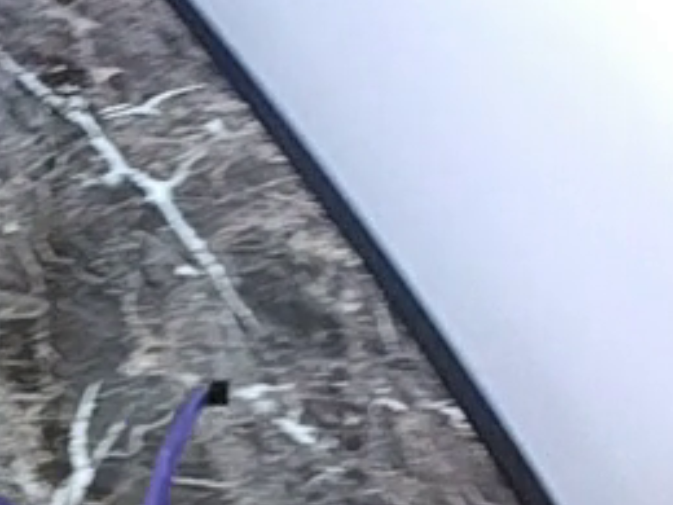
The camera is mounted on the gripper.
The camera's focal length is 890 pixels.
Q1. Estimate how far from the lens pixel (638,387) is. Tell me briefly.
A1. Close to 399 mm.

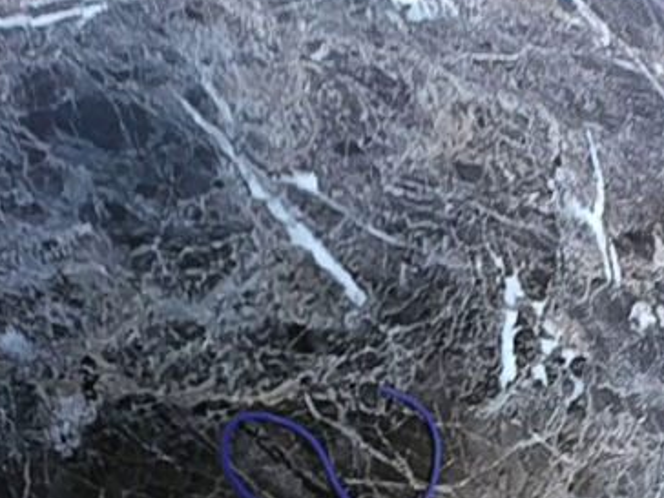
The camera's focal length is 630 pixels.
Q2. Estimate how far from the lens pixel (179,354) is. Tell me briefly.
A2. Close to 160 mm.

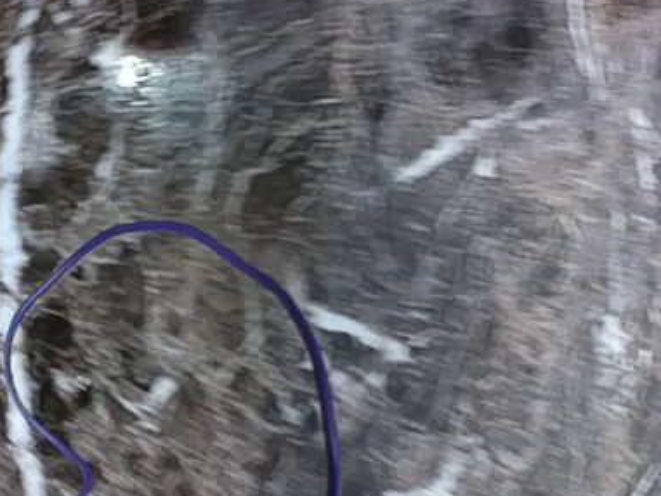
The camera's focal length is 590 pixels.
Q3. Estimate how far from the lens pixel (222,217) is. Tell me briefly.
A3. Close to 167 mm.

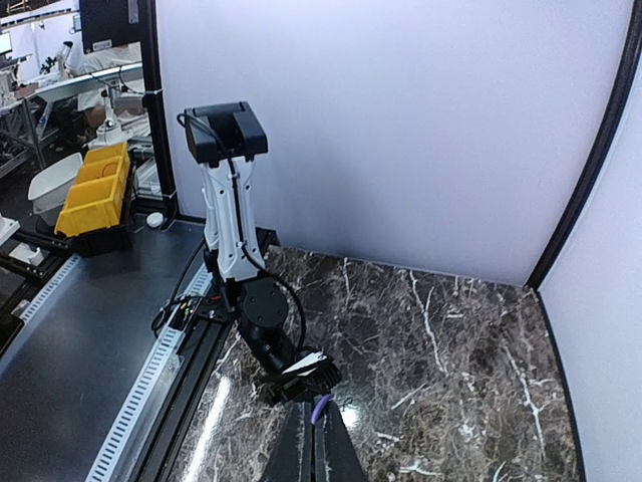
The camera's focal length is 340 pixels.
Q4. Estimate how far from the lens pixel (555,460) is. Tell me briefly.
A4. Close to 423 mm.

